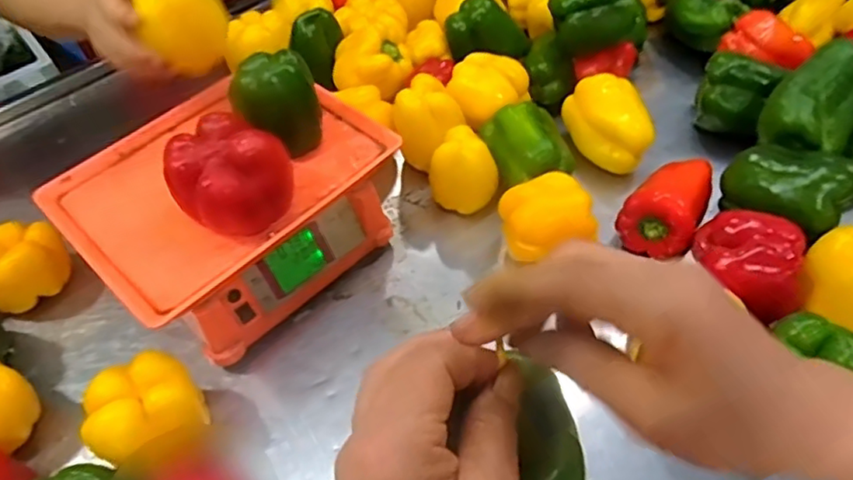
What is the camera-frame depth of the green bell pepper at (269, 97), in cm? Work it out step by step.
Edges: (291, 50), (292, 158)
Actual size across the line of sight ≈ 10.7 cm
Size in pixels = √((292 - 291)² + (158 - 50)²) = 108 px
Focal length ≈ 620 px
Distance from the camera = focal length · actual size / size in pixels = 620 · 10.7 / 108 = 61.4 cm
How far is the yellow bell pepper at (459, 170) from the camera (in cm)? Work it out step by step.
Edges: (464, 125), (464, 215)
Actual size across the line of sight ≈ 10.2 cm
Size in pixels = 215 - 125 = 90 px
Distance from the camera = focal length · actual size / size in pixels = 620 · 10.2 / 90 = 70.3 cm
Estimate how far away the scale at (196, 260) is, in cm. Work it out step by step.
Edges: (117, 299), (357, 109)
Actual size across the line of sight ≈ 33.0 cm
Size in pixels = √((357 - 117)² + (299 - 109)²) = 306 px
Distance from the camera = focal length · actual size / size in pixels = 620 · 33.0 / 306 = 66.9 cm
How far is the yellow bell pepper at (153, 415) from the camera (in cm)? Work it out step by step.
Edges: (82, 442), (193, 379)
Actual size across the line of sight ≈ 11.2 cm
Size in pixels = √((193 - 82)² + (442 - 379)²) = 128 px
Distance from the camera = focal length · actual size / size in pixels = 620 · 11.2 / 128 = 54.2 cm
